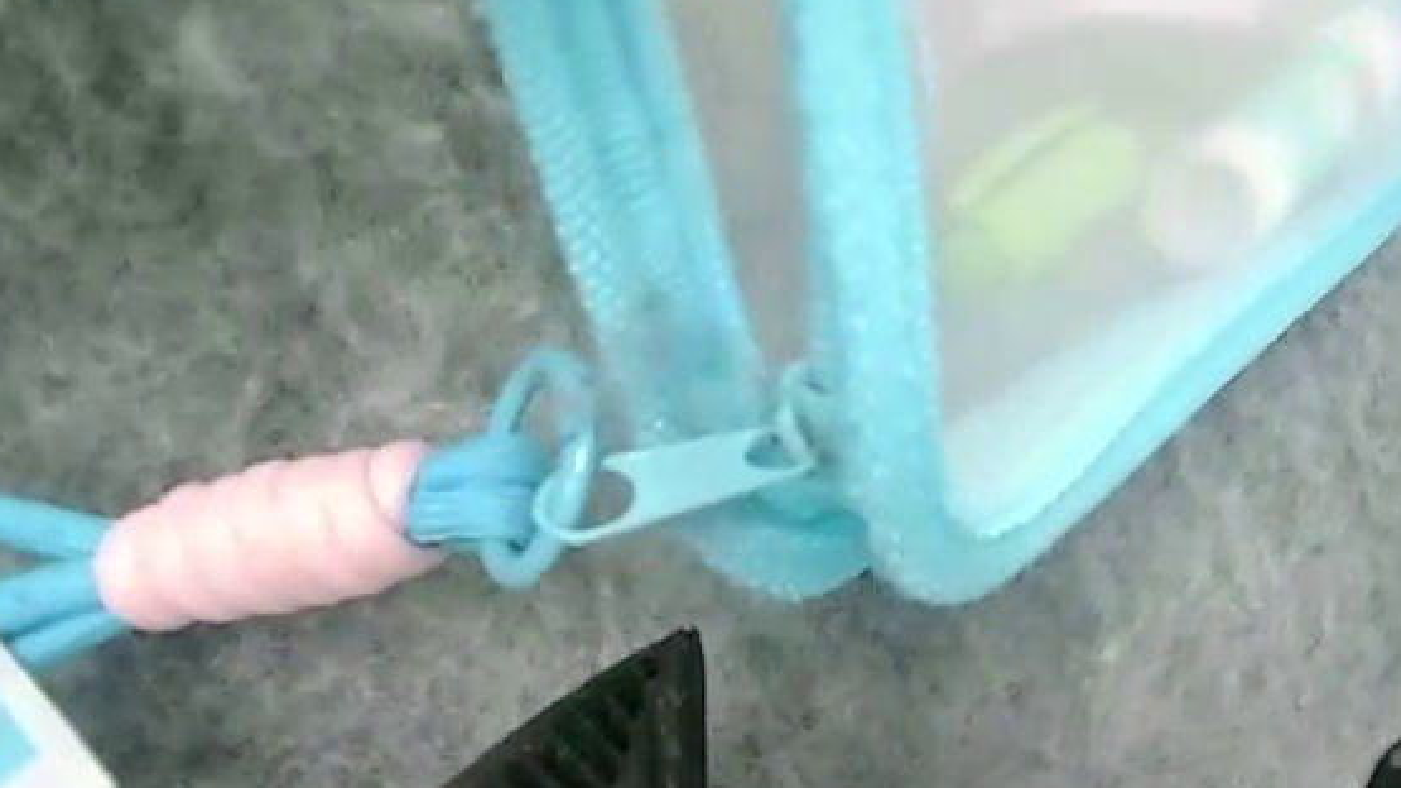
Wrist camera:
[request] From which side should air be blown at the white tag at x=39, y=781 to move it away from the photo's middle, left or right?
[reply] right
[request] If the camera photo were rotated 180 degrees, which side of the pink bead at x=281, y=536 would the white tag at x=39, y=781 appear on: right or left?
[reply] right
[request] If the pink bead at x=281, y=536 were slid sideways to the farther side edge of the photo, which edge would it reach, left or right?
[reply] right
[request] If you swept your eyes down from the top edge of the picture, which of the white tag at x=39, y=781 or the pink bead at x=281, y=536 would you come to first?
[reply] the pink bead
